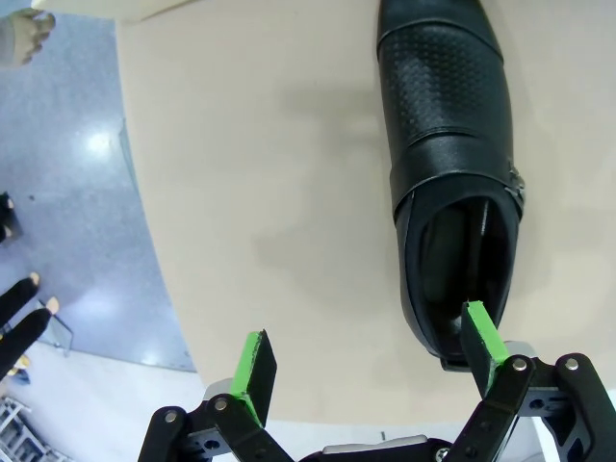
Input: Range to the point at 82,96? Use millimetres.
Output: 1214 mm
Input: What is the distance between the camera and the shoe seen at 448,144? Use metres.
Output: 0.159 m
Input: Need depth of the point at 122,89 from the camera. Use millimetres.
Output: 259 mm
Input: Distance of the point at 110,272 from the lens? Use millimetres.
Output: 1554 mm
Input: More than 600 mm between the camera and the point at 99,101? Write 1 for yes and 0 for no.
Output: 1
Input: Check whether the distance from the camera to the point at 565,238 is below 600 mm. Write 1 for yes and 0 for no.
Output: 1
